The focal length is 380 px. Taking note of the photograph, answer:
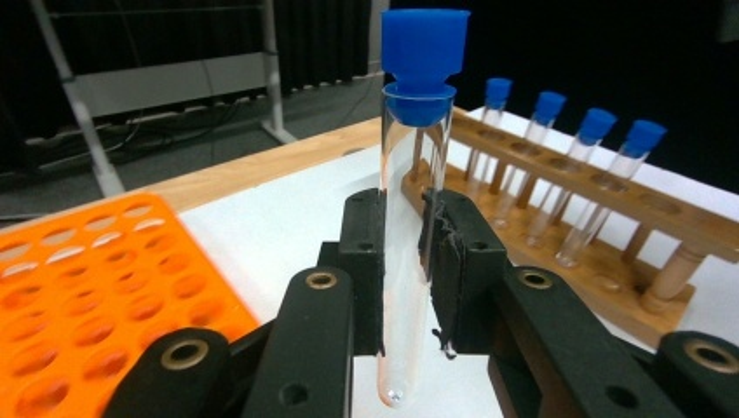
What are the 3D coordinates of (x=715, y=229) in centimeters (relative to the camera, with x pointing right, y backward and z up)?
(19.4, -21.0, -1.1)

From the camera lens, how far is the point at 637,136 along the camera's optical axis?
227 millimetres

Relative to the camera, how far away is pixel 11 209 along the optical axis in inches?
51.69

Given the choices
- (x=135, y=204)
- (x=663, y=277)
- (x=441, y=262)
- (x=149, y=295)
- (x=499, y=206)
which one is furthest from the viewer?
(x=499, y=206)

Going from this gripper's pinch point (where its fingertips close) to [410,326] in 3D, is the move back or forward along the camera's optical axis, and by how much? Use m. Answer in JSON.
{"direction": "back", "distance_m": 0.025}

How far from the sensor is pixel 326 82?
249.3 centimetres

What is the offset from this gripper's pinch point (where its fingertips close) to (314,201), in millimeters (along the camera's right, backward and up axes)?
(-61, -245, 15)

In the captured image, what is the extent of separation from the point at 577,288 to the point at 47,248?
1.129ft

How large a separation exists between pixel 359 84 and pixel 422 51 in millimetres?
2679

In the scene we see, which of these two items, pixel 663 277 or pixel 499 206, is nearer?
pixel 663 277

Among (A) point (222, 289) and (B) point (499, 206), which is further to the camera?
(B) point (499, 206)

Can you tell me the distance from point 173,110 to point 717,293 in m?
2.20

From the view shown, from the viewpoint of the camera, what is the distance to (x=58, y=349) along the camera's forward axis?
0.17 metres

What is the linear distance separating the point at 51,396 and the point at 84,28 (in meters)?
1.80

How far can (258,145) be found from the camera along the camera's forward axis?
71.03 inches

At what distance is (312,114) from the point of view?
214.8 centimetres

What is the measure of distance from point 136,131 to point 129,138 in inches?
3.62

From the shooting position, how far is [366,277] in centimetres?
7.6

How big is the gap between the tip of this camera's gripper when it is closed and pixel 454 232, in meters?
0.03

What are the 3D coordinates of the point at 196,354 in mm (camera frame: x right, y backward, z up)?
(-27, -59, -23)

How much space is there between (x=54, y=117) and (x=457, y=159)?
1969mm

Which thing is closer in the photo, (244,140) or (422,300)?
(422,300)

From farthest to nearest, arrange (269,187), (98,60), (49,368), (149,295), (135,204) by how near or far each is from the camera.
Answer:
(98,60) > (269,187) > (135,204) > (149,295) > (49,368)

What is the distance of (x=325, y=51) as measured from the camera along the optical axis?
7.726ft

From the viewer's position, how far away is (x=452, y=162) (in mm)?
438

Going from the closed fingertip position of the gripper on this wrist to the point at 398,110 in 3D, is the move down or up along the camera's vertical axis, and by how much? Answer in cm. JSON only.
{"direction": "up", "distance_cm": 2.4}

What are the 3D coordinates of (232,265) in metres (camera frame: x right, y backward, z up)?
(-0.103, -0.283, -0.042)
